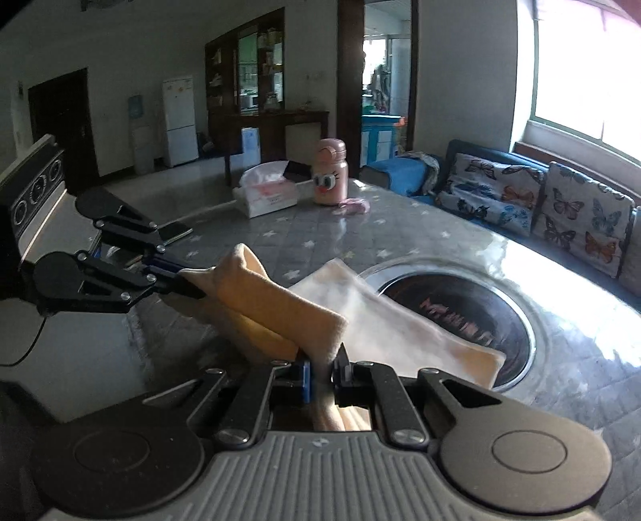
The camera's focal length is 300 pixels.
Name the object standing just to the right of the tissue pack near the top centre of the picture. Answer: A pink bottle with a face
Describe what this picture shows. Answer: Black grippers hold a cream cloth over a grey quilted table with a round dark inset, with a tissue pack and a pink bottle farther back and a sofa with butterfly-patterned cushions by the window.
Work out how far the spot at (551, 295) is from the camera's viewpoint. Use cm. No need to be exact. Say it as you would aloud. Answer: Forty centimetres
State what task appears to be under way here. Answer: Grippers are handling a cream cloth on the table, possibly to fold it.
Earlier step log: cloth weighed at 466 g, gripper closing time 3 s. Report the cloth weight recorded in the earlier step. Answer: The cloth was recorded as weighing 466 g.
